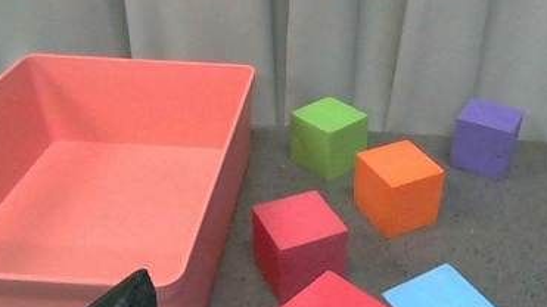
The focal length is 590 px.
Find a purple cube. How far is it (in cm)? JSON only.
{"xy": [488, 126], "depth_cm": 63.0}
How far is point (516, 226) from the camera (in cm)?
58.9
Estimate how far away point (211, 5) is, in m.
0.660
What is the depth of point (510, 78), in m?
0.698
